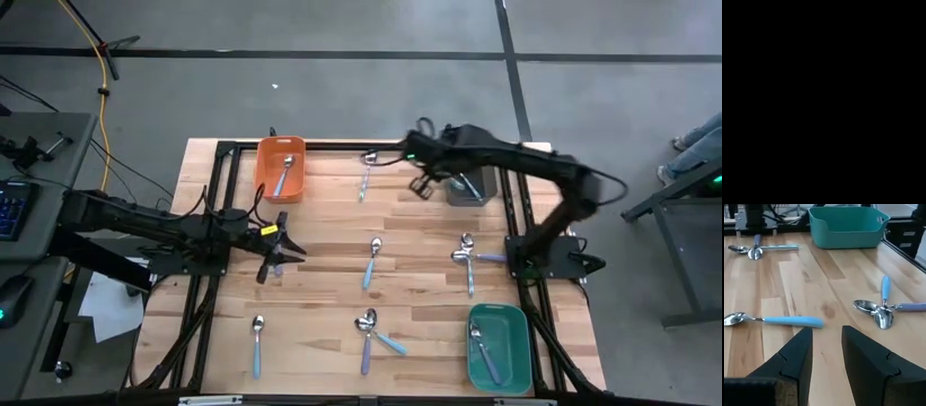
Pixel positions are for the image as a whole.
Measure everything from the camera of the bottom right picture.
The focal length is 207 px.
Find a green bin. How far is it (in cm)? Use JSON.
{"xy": [848, 224], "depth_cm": 63.7}
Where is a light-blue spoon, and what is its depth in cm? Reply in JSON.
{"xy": [772, 318], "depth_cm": 31.4}
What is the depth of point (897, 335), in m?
0.302
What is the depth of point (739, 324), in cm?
31.4
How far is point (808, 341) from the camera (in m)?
0.084
